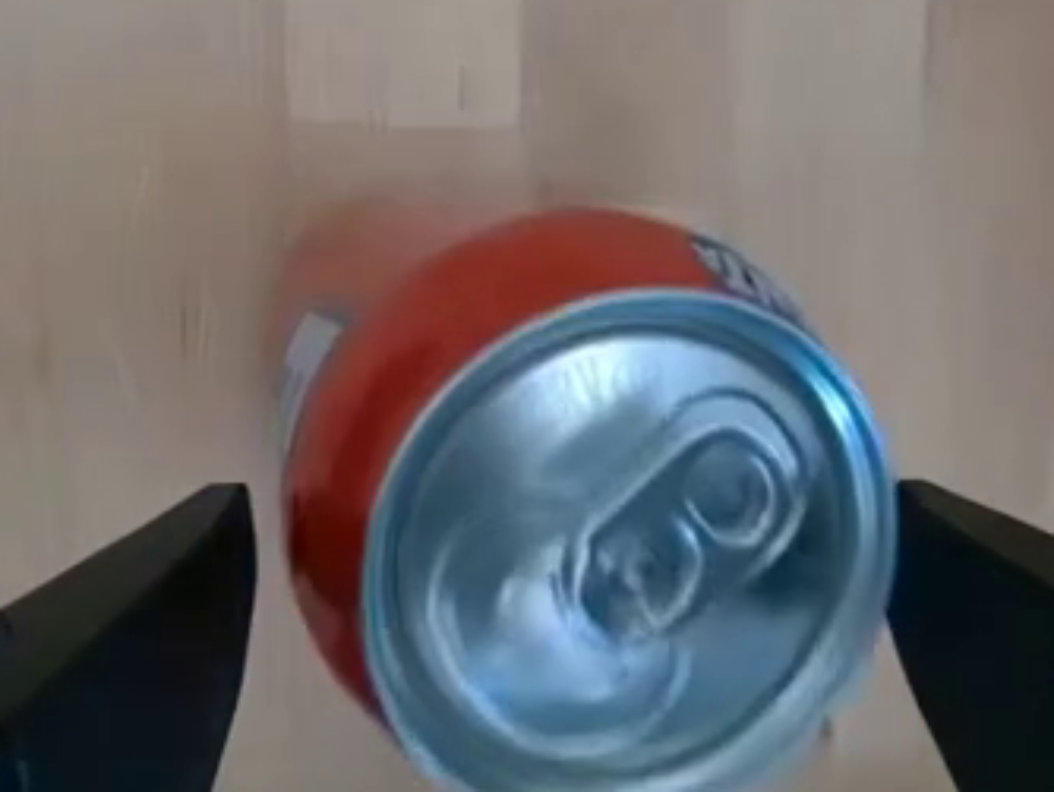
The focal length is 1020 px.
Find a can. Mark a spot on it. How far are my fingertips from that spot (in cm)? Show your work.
Where the fingertips would meet: pixel (556, 543), depth ≈ 10.9 cm
Can: pixel (579, 525), depth ≈ 7.9 cm
Ahead = object depth - fingertip depth = 7.9 - 10.9 = -3.0 cm
Right of the fingertips ≈ -0.1 cm
Down from the fingertips ≈ -0.6 cm
Distance = √(ahead² + right² + down²) = √((-3.0)² + (-0.1)² + (-0.6)²) = 3.1 cm
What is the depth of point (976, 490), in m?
0.24
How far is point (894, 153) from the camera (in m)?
0.22
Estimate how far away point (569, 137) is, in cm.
20.2
